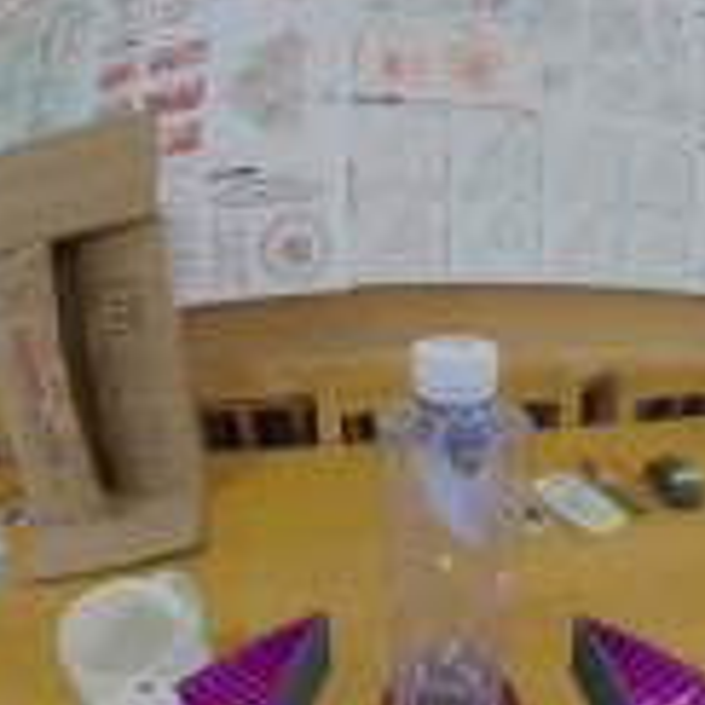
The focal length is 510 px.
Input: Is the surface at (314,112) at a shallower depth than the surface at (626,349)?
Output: Yes.
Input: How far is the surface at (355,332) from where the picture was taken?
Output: 663 mm, roughly.
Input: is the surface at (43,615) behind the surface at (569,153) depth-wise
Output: No.
